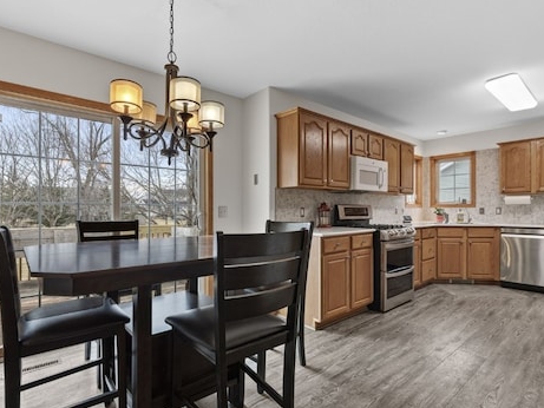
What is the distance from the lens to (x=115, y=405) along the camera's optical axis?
5.79ft

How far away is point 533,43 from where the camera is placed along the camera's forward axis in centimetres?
260

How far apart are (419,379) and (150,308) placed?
1814mm

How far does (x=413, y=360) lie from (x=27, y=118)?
3486 mm

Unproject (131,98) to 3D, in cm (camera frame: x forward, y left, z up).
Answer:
(168, 75, 56)

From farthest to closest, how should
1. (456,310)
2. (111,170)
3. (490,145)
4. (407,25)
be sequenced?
(490,145) > (456,310) > (111,170) > (407,25)

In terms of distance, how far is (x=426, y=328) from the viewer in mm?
3032

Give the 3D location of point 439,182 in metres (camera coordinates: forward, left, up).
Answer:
(5.94, -3.00, 0.38)

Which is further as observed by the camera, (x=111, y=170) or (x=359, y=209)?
(x=359, y=209)

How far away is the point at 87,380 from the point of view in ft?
6.62

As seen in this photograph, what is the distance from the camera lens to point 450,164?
584 cm

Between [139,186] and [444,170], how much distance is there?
524cm

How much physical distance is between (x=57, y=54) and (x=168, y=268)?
7.42 ft

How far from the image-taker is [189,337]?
1.36 metres

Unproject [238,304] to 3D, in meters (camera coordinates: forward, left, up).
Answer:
(1.22, 0.13, -0.39)

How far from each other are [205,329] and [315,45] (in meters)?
2.29

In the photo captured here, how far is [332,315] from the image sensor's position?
304cm

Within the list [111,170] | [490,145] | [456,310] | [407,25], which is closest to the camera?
[407,25]

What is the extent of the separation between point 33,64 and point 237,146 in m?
1.94

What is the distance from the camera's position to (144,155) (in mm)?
3026

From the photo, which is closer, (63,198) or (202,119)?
(202,119)

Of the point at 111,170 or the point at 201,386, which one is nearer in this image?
the point at 201,386

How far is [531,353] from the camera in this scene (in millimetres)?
2542
